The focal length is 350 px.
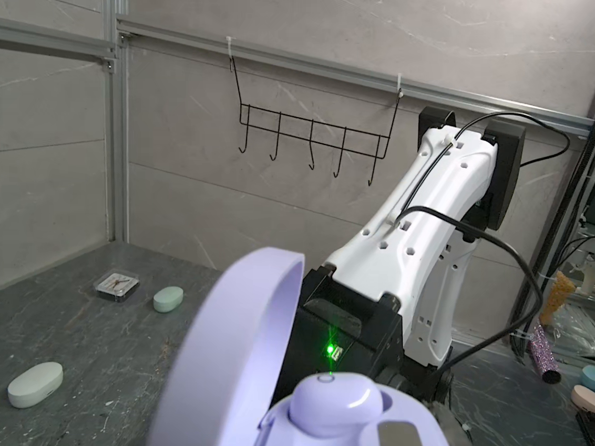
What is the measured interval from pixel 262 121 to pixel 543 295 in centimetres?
71.9

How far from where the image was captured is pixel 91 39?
80.3 cm

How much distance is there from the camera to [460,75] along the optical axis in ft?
2.158

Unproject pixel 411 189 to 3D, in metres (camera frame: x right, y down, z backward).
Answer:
(0.091, -0.025, -0.265)

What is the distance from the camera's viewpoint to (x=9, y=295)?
28.49 inches

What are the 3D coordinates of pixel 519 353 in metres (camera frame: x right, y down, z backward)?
(0.500, 0.275, -0.716)

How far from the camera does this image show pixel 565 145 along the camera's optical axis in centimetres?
62.2

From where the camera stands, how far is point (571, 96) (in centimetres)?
60.1

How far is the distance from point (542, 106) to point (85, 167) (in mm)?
991

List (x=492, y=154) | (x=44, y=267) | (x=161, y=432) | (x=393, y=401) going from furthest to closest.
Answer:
(x=44, y=267)
(x=492, y=154)
(x=393, y=401)
(x=161, y=432)

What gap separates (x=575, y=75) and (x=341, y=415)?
787 mm

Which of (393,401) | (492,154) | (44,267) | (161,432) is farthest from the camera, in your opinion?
(44,267)

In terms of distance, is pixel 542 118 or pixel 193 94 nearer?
pixel 542 118

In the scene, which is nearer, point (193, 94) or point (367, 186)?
point (367, 186)

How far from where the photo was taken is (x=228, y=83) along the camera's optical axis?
2.692ft

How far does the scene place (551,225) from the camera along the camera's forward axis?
0.659m

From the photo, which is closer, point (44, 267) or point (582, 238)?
point (582, 238)

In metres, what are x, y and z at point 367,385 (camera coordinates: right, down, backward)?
(0.017, 0.036, -0.081)

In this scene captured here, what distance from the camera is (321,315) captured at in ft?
0.678

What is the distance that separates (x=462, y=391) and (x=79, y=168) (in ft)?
3.027

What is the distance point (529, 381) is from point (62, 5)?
1.145 meters

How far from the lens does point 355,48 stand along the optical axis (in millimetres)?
711

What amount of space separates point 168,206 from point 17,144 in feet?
1.004
